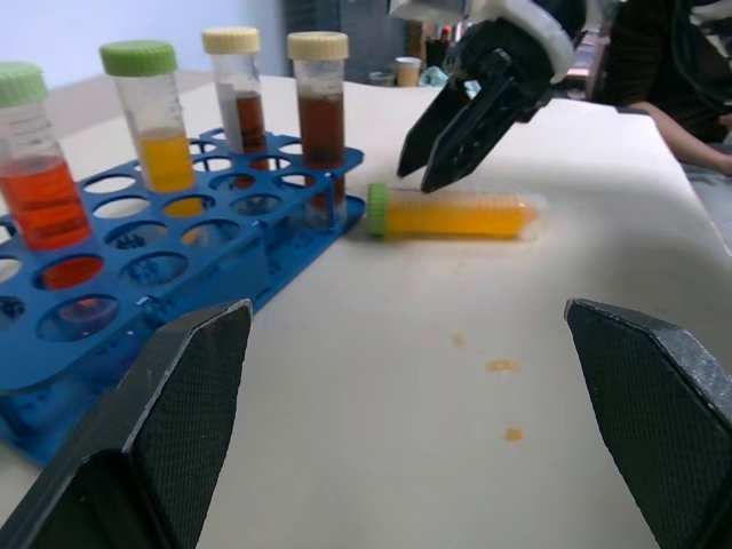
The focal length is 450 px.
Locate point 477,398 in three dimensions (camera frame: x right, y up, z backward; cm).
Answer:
(4.7, -5.2, -19.1)

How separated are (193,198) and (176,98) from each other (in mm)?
53

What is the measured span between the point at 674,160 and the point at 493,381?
14.44 inches

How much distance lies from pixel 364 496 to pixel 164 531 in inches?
4.18

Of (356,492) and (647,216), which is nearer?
(356,492)

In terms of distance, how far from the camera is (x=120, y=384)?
0.06m

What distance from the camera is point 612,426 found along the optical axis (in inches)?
3.27

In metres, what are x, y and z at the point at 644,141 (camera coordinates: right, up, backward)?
(0.295, 0.142, -0.475)

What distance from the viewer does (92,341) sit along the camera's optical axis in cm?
15.8

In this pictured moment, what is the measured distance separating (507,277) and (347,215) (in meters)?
0.12

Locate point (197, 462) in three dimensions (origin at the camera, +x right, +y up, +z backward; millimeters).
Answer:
(-26, -30, -71)

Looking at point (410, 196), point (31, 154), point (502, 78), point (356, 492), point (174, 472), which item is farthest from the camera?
point (410, 196)

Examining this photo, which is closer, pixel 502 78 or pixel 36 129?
pixel 36 129

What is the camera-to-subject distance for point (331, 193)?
28.5cm

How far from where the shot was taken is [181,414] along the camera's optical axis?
6.7cm

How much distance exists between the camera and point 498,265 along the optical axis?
0.27 meters

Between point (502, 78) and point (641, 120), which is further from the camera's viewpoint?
point (641, 120)

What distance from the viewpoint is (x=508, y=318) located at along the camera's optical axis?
0.764 feet

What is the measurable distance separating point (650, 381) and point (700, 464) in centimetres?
1.4

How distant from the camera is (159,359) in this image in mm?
67

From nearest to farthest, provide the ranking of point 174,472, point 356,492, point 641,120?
point 174,472, point 356,492, point 641,120

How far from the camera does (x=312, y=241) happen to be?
0.29 meters

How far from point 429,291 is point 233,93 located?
0.582 feet
